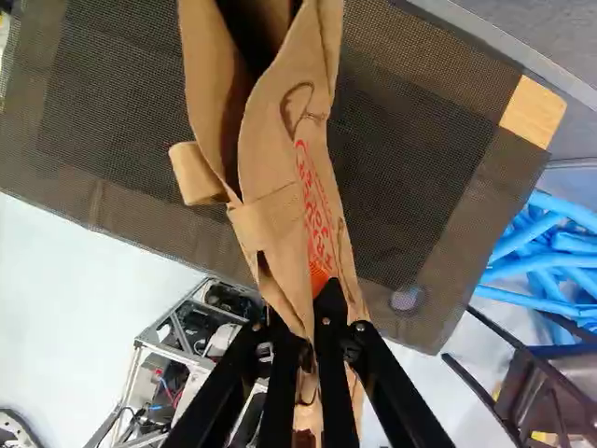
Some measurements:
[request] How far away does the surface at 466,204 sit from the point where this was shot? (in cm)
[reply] 46.4 centimetres
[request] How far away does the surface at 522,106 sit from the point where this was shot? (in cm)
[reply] 42.3 centimetres
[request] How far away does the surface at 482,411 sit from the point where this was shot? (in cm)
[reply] 143.0 centimetres
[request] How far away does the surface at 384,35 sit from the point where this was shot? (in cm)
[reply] 39.6 centimetres
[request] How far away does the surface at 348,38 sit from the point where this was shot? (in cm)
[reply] 39.7 centimetres
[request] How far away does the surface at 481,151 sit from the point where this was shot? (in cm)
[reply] 44.0 centimetres
